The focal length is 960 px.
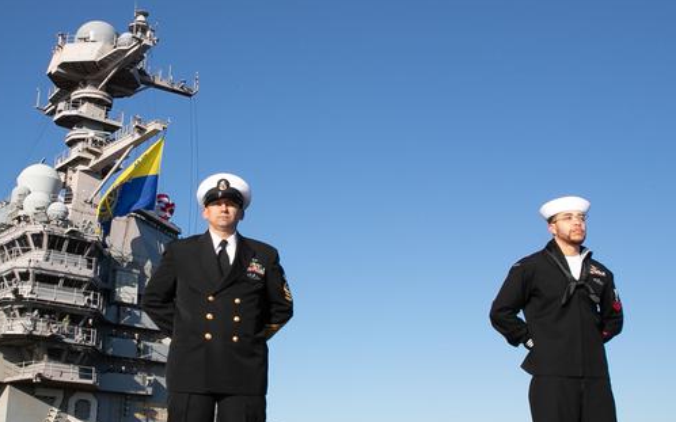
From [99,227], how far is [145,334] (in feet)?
16.3

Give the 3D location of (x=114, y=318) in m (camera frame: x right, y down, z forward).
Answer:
(-9.25, 4.44, 39.51)

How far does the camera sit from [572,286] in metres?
6.36

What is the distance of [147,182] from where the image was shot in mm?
40630

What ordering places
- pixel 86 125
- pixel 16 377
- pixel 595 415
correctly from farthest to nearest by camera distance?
1. pixel 86 125
2. pixel 16 377
3. pixel 595 415

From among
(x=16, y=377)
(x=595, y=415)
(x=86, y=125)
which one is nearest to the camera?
(x=595, y=415)

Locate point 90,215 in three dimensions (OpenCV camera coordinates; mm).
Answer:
(-10922, 179, 41922)

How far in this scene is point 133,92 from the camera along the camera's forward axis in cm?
4796

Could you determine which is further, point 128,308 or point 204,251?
point 128,308

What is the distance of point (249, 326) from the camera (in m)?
6.15

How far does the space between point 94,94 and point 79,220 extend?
793 centimetres

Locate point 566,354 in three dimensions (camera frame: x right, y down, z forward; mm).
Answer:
(1459, 917, 6162)

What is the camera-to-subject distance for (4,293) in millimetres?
36338

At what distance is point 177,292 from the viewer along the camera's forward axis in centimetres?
632

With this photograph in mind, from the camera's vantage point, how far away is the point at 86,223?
3969 cm

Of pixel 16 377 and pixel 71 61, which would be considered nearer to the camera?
pixel 16 377

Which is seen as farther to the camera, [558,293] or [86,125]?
[86,125]

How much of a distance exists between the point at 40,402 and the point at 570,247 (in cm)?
3439

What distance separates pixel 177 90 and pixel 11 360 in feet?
58.0

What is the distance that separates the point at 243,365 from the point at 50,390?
3406 cm

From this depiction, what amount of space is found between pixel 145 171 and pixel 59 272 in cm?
622

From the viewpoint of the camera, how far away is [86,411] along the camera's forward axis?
125 feet

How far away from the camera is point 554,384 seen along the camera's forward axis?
20.0ft
